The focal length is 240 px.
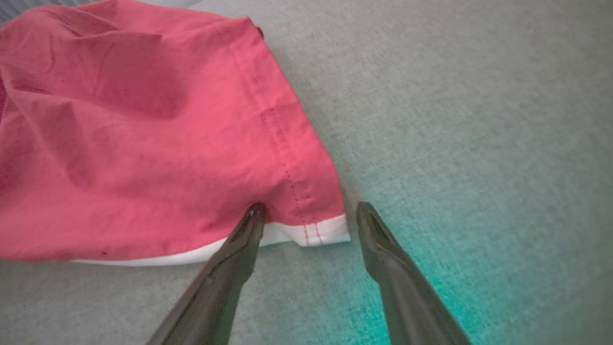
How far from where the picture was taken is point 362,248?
0.300 feet

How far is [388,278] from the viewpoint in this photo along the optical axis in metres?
0.074

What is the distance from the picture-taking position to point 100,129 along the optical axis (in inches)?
4.39

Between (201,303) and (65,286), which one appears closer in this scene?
(201,303)

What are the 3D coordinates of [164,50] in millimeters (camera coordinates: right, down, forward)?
(-80, -80, 129)

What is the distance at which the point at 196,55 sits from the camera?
13.0cm

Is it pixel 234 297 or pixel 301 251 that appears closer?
pixel 234 297

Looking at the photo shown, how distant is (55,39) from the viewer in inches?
4.59

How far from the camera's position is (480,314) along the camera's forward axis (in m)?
0.082

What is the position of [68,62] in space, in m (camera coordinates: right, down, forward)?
(-0.127, -0.069, 0.118)

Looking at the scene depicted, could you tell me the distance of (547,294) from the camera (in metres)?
0.079

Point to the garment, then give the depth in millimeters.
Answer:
(144, 119), 128 millimeters

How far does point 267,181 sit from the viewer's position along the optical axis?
9.8 centimetres

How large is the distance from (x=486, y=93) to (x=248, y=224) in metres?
0.124

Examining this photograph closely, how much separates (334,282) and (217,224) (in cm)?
5.8

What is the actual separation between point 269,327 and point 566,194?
12.6 centimetres

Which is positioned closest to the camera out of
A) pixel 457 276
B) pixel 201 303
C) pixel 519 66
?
pixel 201 303

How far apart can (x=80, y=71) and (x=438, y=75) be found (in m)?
0.188
